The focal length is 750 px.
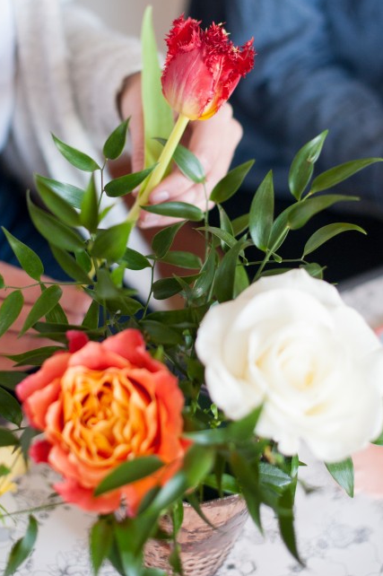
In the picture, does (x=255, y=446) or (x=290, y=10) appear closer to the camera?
(x=255, y=446)

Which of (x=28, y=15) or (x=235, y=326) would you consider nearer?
(x=235, y=326)

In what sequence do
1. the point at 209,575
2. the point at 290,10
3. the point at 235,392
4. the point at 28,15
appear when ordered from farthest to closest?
the point at 290,10 > the point at 28,15 > the point at 209,575 > the point at 235,392

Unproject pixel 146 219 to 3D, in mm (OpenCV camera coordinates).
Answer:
(-29, -44, 483)

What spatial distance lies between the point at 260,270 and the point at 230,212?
1.78 feet

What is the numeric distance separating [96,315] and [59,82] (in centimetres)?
43

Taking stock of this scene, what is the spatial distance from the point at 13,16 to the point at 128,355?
1.63 ft

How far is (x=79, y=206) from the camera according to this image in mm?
393

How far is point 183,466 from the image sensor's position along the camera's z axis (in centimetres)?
31

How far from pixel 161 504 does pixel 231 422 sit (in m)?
0.07

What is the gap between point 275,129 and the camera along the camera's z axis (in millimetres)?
974

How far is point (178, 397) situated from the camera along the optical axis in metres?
0.31

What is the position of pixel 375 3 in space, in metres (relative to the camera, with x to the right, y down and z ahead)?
(0.23, -0.36, 0.94)

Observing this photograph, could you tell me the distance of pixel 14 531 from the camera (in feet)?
1.78

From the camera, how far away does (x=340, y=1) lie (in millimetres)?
967

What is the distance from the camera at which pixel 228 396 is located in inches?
12.3

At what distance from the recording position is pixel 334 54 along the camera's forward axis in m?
1.00

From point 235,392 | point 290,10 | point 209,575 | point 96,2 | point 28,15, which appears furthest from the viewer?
point 96,2

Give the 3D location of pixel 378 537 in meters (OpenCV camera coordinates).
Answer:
(0.13, 0.18, 0.55)

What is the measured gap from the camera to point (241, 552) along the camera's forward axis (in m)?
0.54

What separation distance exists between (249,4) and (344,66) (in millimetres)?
187

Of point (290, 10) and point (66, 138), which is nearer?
point (66, 138)

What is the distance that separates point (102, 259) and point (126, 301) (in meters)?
0.02
